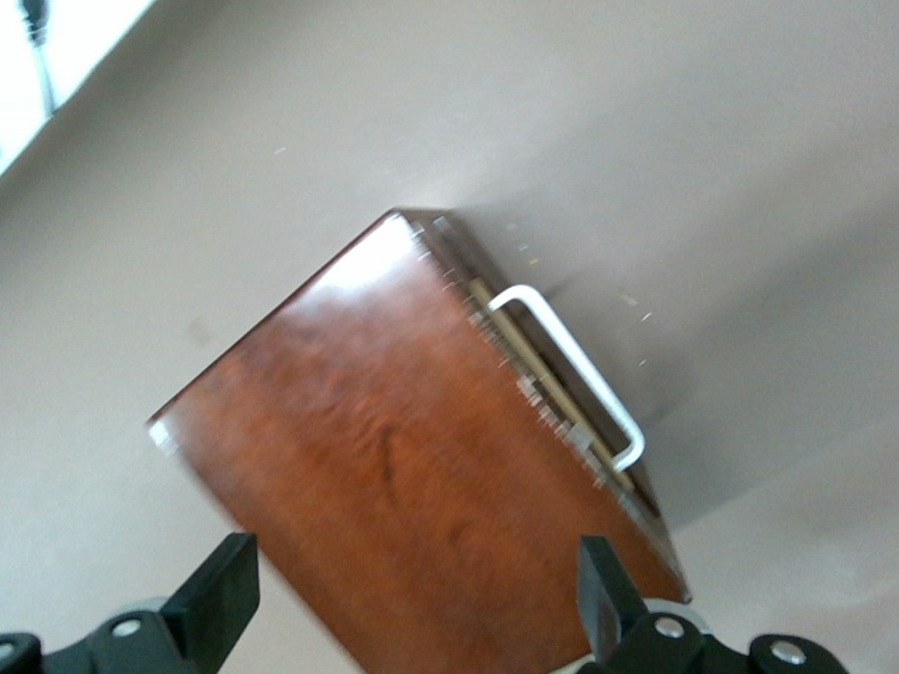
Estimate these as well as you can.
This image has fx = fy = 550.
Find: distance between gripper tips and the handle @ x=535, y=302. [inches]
10.4
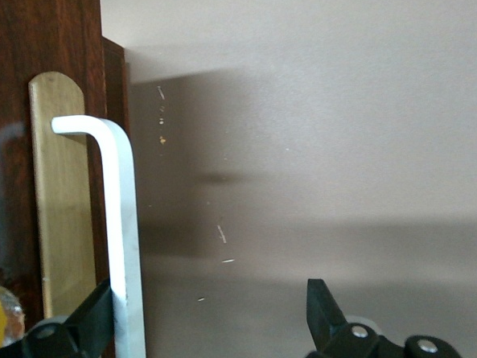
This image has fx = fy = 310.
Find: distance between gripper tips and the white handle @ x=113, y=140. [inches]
3.6
